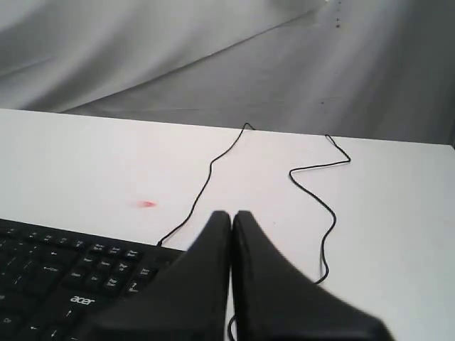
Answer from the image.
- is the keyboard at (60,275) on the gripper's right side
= no
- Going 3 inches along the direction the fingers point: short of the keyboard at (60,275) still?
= yes
